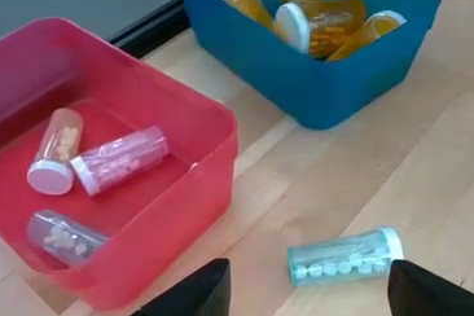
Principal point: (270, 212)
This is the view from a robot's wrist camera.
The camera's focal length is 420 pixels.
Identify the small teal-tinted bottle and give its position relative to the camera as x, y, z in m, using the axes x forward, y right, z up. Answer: 0.241, 0.041, -0.027
